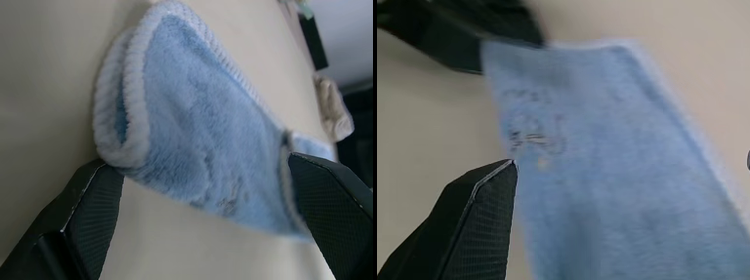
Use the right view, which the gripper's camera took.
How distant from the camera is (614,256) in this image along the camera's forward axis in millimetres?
164

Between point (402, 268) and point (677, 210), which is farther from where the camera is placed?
point (677, 210)

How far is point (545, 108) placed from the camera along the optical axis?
0.694ft

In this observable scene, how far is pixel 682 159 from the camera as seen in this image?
0.692 ft

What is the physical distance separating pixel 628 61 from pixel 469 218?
8.40 inches

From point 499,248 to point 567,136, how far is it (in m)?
0.120

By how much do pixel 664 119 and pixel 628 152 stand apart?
0.042 metres

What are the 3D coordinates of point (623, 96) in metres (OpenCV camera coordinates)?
(0.037, -0.027, 0.236)

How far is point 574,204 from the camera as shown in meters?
0.176

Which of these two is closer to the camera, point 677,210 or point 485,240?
point 485,240

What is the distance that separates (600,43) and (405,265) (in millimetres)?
231

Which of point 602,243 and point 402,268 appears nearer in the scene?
point 402,268

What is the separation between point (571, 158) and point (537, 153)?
0.017 metres

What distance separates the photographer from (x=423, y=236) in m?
0.066

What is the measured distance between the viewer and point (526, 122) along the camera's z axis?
0.659ft

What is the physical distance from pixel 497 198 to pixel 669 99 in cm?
18.4

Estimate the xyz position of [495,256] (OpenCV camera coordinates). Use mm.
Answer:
(-14, 25, 83)

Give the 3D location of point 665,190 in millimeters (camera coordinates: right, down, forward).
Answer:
(52, 26, 192)

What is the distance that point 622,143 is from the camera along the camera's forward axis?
20.8 cm

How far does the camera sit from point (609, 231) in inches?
6.73

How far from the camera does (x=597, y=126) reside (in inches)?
8.37
